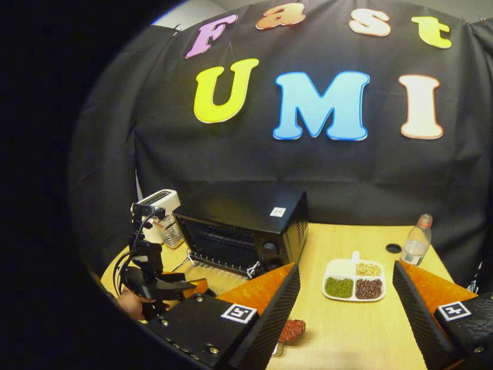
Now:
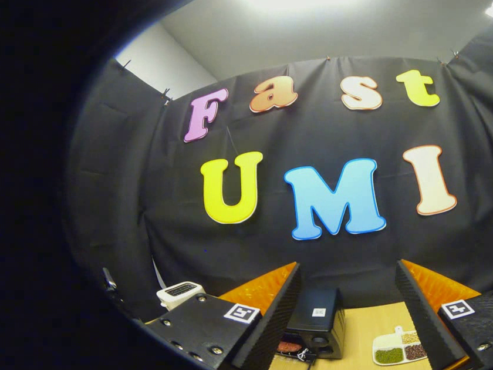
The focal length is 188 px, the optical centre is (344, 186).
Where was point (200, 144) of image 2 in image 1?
[200, 58]
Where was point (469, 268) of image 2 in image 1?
[440, 207]
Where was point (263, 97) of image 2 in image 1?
[270, 18]
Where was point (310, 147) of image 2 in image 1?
[307, 58]
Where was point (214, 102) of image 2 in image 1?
[222, 25]
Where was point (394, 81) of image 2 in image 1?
[408, 20]
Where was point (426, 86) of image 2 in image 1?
[441, 31]
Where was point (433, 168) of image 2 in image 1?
[426, 97]
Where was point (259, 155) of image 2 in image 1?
[255, 61]
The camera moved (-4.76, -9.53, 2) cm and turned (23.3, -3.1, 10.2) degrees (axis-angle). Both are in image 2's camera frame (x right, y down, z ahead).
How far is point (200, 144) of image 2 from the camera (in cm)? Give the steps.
In image 1: (200, 58)
Lens distortion: too large to triangulate
Depth by eye ≈ 66.1 cm
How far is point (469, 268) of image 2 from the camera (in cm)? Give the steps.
In image 1: (440, 207)
Lens distortion: too large to triangulate
Depth by eye ≈ 57.7 cm
